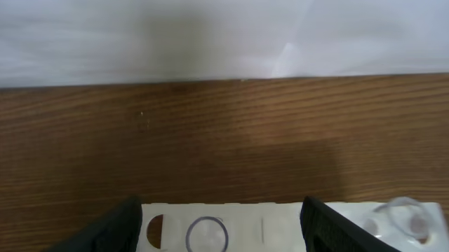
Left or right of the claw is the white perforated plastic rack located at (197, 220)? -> left
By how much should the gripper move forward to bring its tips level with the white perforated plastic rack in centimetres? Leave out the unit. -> 7.0
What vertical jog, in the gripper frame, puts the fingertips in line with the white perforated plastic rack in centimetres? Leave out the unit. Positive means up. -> -8.8
